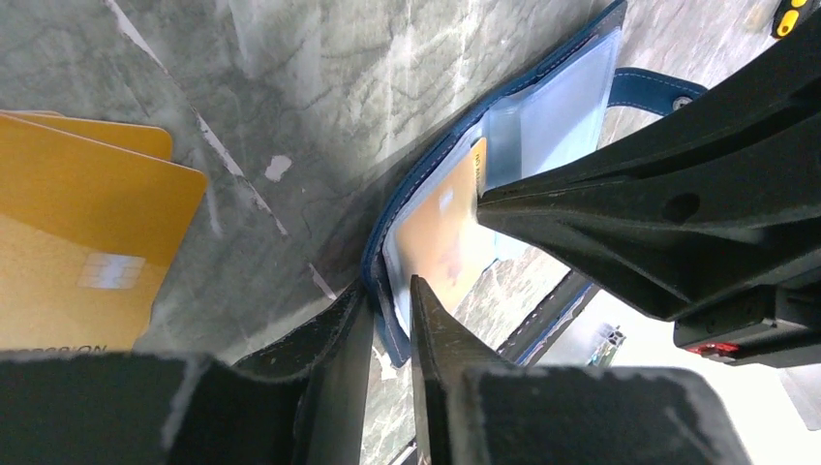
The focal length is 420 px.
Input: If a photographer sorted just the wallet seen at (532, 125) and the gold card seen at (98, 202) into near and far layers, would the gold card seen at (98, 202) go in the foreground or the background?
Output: the foreground
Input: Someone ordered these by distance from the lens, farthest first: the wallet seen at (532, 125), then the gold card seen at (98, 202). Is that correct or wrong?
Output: correct
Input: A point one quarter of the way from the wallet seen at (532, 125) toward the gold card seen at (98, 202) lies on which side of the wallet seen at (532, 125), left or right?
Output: left
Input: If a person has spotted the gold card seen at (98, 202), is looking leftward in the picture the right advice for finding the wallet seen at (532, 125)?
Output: no
